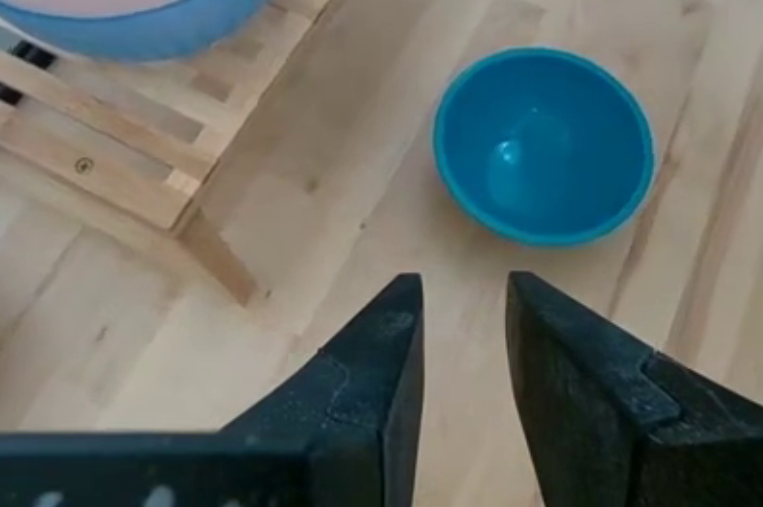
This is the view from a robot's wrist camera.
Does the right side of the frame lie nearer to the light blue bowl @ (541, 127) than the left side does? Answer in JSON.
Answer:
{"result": "yes"}
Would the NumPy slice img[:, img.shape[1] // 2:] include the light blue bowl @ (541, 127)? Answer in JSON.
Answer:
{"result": "yes"}
